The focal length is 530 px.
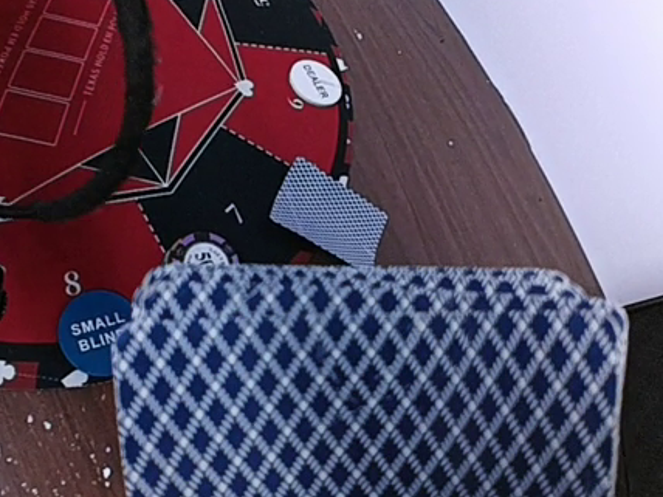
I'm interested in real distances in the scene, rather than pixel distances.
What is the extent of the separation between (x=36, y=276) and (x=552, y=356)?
0.282 m

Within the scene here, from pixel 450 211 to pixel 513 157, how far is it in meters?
0.144

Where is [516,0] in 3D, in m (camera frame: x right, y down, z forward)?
(0.213, -0.293, 0.544)

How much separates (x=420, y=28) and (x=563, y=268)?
0.305 meters

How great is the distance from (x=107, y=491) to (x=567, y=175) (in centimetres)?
53.9

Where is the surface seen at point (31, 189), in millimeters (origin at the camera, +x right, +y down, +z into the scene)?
(-178, -37, 278)

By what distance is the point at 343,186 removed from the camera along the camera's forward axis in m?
0.388

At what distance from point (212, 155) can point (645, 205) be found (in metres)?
0.436

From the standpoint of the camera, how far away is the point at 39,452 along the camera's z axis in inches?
9.04

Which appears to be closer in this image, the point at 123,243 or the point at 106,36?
the point at 123,243

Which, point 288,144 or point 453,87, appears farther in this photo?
point 453,87

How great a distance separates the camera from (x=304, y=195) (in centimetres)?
37.3

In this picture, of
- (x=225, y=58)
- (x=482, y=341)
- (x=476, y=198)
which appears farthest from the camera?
(x=476, y=198)

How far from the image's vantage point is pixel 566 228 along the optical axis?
541mm

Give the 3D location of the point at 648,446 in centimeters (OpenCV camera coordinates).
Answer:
(28.0, 17.2, 38.3)

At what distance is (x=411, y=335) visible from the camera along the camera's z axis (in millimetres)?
56

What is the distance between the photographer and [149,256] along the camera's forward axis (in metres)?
0.301

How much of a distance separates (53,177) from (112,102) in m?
0.070

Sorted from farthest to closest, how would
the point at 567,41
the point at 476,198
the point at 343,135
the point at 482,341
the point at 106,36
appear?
the point at 567,41, the point at 476,198, the point at 343,135, the point at 106,36, the point at 482,341

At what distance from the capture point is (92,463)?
0.792 feet

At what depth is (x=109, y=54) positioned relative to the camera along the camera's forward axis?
339 millimetres

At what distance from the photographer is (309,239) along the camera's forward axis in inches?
13.82
